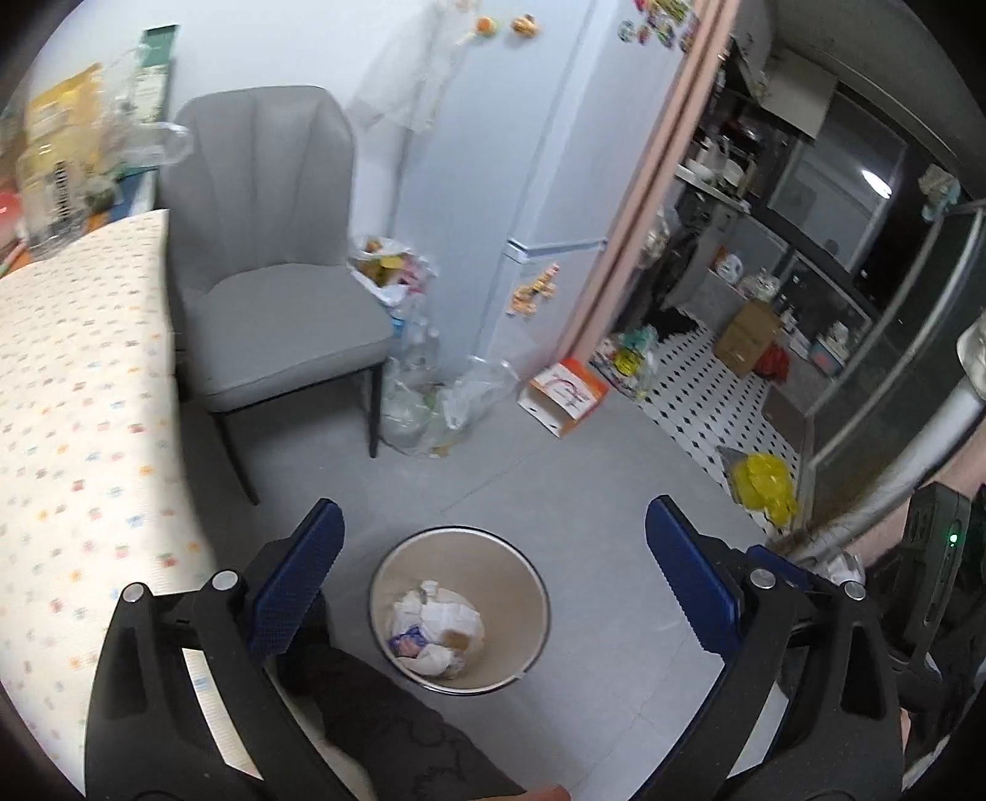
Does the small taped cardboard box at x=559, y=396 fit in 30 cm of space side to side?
yes
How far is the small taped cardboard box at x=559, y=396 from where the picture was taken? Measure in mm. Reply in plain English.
The range from the camera to the small taped cardboard box at x=559, y=396 is 1256 mm.
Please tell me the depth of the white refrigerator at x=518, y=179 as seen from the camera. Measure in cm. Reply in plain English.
The distance from the camera to the white refrigerator at x=518, y=179 is 76.8 cm.
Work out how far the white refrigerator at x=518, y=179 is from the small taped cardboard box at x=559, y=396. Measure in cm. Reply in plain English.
The real-world distance between the white refrigerator at x=518, y=179 and the small taped cardboard box at x=559, y=396 is approximately 71.7 cm.
